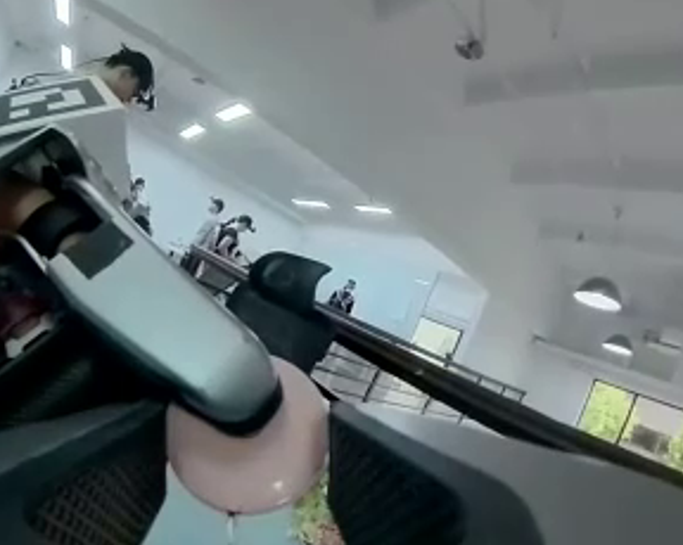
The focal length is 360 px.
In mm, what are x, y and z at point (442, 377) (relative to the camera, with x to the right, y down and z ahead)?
(258, 266, 922)

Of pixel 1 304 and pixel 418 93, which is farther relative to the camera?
pixel 418 93

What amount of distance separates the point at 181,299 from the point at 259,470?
55 mm

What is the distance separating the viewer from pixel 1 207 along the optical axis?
89mm

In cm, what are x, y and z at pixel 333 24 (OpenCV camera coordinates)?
(1.7, -209.0, 264.4)

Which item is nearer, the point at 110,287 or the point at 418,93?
the point at 110,287

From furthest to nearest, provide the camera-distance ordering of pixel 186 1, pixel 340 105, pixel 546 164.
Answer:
pixel 546 164 → pixel 340 105 → pixel 186 1

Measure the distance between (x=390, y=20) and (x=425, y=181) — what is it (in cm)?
180.0

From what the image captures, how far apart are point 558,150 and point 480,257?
175.3 cm

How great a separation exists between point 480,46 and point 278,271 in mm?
2000

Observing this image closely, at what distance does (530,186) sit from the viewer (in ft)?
14.807

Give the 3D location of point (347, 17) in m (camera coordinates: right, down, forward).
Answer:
(0.148, -2.191, 2.688)

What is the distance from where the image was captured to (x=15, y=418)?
94mm

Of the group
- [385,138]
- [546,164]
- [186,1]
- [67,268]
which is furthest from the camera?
[546,164]

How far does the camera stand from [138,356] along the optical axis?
0.279 feet

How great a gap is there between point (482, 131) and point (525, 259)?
2.574 meters

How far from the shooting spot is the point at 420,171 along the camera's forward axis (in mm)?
3931

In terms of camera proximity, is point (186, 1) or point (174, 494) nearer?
point (174, 494)

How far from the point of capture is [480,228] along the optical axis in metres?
4.881

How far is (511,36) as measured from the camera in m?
2.708

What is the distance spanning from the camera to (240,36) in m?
2.237

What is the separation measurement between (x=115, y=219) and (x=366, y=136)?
3.468m

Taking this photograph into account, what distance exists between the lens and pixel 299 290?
1106 mm
